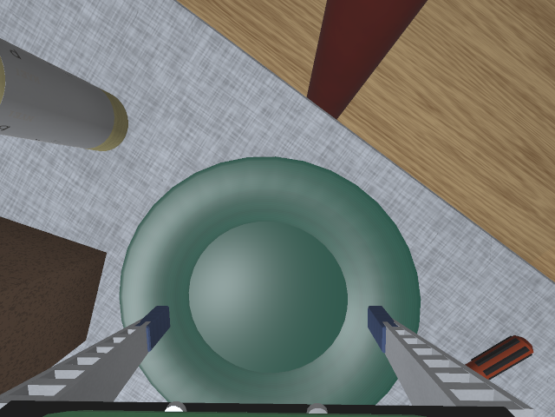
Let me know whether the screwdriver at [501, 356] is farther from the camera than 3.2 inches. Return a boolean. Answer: true
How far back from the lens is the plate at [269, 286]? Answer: 7.4 inches
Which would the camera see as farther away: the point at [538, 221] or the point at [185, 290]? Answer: the point at [538, 221]
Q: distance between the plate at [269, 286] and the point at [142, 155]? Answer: 6.0 inches
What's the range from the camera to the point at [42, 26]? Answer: 7.0 inches
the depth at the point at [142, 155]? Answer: 7.3 inches
